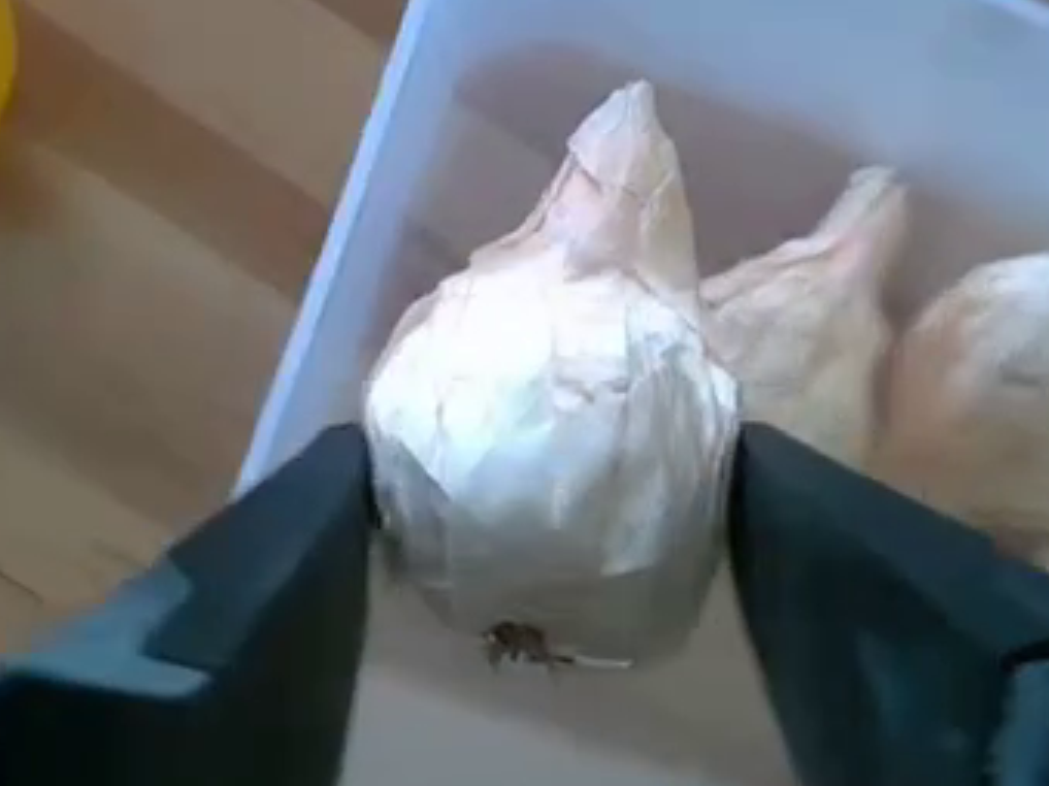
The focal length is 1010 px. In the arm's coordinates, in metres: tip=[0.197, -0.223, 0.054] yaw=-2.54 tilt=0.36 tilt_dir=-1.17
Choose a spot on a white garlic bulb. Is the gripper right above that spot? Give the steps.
White garlic bulb: pixel (552, 434)
Spot straight below the gripper: (567, 468)
Error right in the picture ≈ -0.005 m
Error up in the picture ≈ 0.007 m
Picture right, in the arm's axes = (cos(yaw), sin(yaw)) = (cos(-2.54), sin(-2.54)) = (-0.824, -0.566)
Picture up, in the arm's axes = (-sin(yaw), cos(yaw)) = (0.566, -0.824)
Move = error right × picture right + error up × picture up = -0.005 × (-0.824, -0.566) + 0.007 × (0.566, -0.824) = (0.008, -0.003) m
Target = tip + move = (0.197, -0.223) + (0.008, -0.003) = (0.205, -0.226) m
Length of the move = √(0.008² + (-0.003)²) = 0.009 m
Lined up (within 0.02 m)? 0.009 < 0.02, so yes
